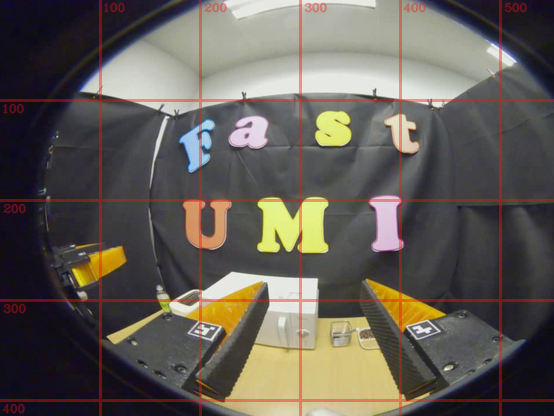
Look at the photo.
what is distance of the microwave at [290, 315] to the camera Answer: 46.2 centimeters
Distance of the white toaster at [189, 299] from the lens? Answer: 70.8 centimeters
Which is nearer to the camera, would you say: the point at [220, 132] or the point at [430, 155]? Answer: the point at [430, 155]
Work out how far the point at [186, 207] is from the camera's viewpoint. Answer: 91.7 centimeters
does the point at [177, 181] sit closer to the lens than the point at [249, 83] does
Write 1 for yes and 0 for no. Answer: 1
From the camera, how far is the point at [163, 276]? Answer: 82.7 centimeters
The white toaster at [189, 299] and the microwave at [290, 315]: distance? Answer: 54.2 centimeters
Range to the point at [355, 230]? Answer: 80.2 centimeters
